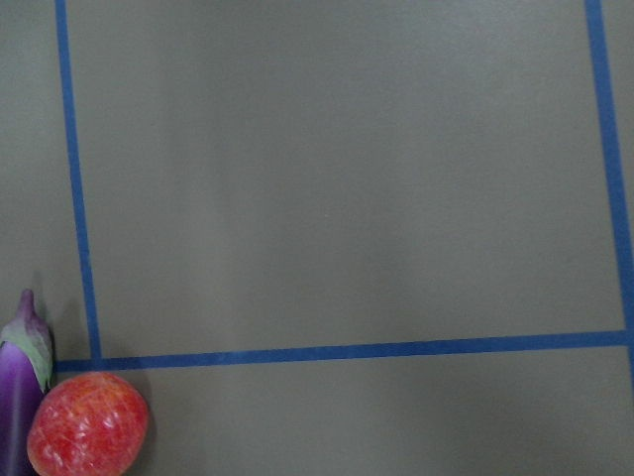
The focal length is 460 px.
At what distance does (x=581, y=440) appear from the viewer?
306 mm

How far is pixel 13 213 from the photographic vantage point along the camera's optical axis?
39.4 cm

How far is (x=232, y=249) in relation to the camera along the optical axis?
1.165ft

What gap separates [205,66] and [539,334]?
31.6 centimetres

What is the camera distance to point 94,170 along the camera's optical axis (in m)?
0.378

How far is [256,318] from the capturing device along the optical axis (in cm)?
35.1

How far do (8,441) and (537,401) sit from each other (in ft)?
1.273

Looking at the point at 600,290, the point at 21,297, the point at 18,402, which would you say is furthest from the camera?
the point at 21,297

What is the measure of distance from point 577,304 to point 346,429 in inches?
7.25

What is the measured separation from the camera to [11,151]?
394 mm

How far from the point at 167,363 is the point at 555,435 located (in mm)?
289

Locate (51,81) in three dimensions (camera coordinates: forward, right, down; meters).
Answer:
(0.386, -0.226, -0.131)

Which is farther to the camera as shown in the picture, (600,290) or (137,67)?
(137,67)

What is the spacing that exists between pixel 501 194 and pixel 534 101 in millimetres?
67

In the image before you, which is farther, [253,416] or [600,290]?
[253,416]

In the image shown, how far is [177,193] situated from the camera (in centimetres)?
36.4

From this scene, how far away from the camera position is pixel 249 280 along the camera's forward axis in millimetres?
352

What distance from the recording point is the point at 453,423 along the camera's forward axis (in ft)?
1.059

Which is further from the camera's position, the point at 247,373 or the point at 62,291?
the point at 62,291

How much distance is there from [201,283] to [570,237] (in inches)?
10.59

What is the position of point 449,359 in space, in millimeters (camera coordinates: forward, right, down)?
(323, 93, 87)

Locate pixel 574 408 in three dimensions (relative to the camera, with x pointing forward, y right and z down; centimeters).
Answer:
(30.7, 17.3, 11.6)

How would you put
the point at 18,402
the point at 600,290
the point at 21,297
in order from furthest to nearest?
the point at 21,297 → the point at 18,402 → the point at 600,290
